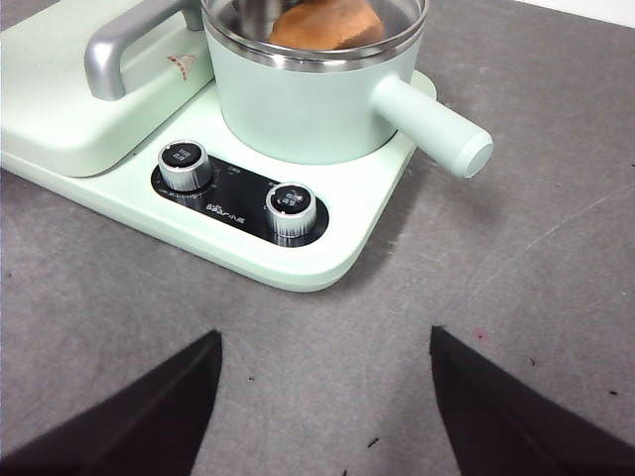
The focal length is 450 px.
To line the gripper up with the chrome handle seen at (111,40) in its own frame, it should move 15 centimetres left and 9 centimetres up.
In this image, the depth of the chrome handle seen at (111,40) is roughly 31 centimetres.
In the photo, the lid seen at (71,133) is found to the left of the gripper.
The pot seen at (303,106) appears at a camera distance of 30 centimetres.
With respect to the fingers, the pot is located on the left.
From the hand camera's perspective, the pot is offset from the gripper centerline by 4 centimetres up.
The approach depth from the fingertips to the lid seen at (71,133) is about 20 centimetres.
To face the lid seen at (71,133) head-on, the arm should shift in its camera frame up.
